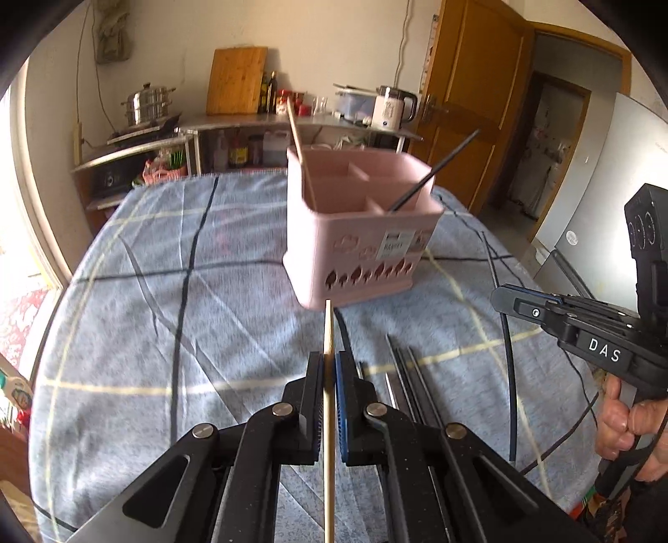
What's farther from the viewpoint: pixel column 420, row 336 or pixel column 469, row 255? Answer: pixel column 469, row 255
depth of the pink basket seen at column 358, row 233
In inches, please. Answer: 8.6
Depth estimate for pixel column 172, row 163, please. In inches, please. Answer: 36.9
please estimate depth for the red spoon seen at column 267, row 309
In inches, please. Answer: not in frame
